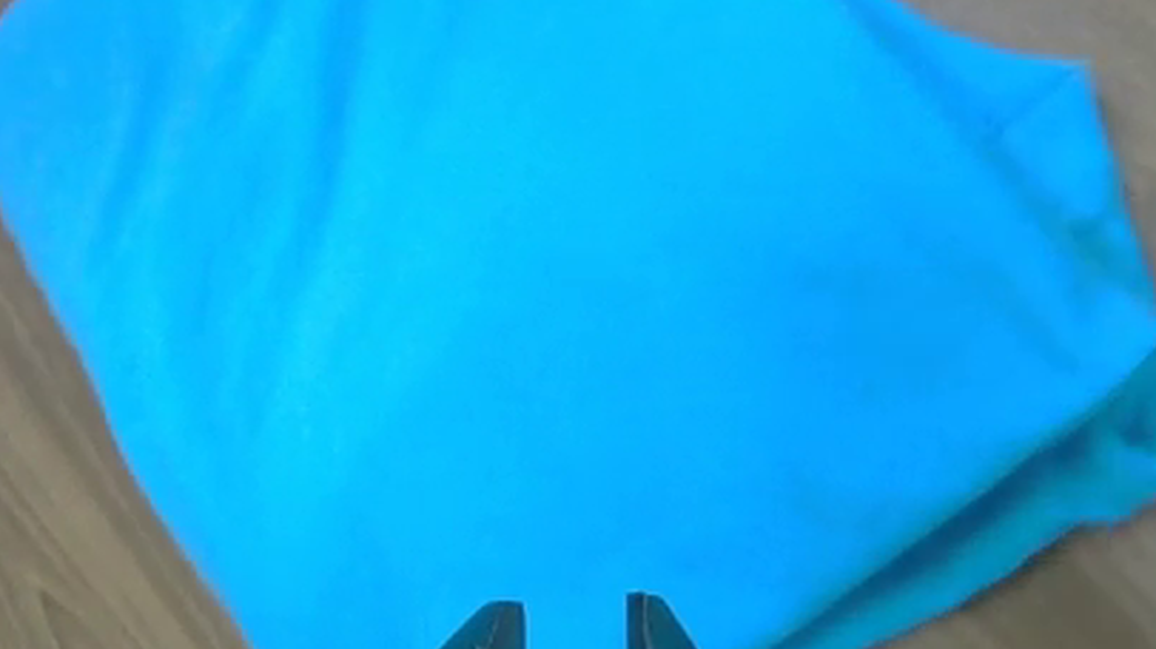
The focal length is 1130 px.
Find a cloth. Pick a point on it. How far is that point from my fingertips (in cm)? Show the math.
Where the fingertips would meet: at (573, 623), depth ≈ 14.9 cm
Cloth: at (502, 220), depth ≈ 26.1 cm
Ahead = object depth - fingertip depth = 26.1 - 14.9 = 11.2 cm
Right of the fingertips ≈ -2.0 cm
Down from the fingertips ≈ -7.9 cm
Distance = √(ahead² + right² + down²) = √(11.2² + (-2.0)² + (-7.9)²) = 13.9 cm
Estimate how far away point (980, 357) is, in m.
0.214
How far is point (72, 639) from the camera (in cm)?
33.0
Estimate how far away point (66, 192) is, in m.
0.288
